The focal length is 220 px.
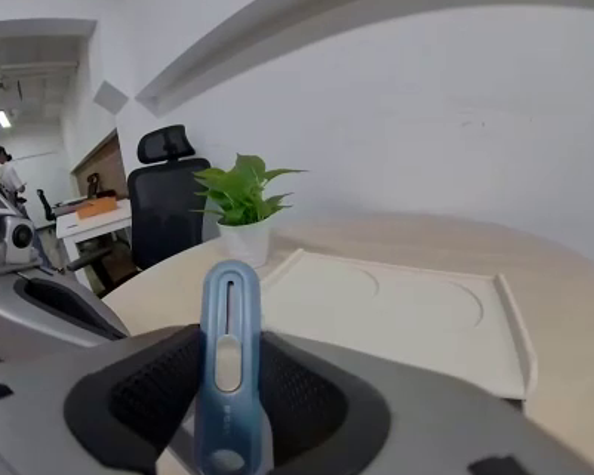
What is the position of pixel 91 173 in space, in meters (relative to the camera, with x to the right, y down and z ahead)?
(-3.475, -1.058, 2.686)

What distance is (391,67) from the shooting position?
0.57 meters

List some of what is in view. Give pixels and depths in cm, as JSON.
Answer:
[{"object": "blue utility knife", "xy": [230, 366], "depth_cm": 10.0}]

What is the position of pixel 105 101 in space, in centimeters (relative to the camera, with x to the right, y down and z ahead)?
(-131.9, -98.5, 103.9)

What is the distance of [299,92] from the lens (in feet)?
2.39

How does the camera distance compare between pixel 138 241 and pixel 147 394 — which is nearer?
pixel 147 394

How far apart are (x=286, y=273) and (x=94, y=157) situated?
3863mm

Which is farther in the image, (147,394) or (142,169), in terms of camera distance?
(142,169)

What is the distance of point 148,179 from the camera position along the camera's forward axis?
99.3 centimetres

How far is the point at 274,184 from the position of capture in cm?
94.1

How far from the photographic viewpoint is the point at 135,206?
994 mm

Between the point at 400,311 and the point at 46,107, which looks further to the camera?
the point at 46,107

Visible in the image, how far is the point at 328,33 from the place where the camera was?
0.59 m

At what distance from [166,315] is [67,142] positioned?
225.79 inches

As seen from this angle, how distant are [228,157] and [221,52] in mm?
515

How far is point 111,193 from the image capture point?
2.19 meters

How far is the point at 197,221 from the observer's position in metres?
0.98

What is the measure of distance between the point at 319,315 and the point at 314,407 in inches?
5.70
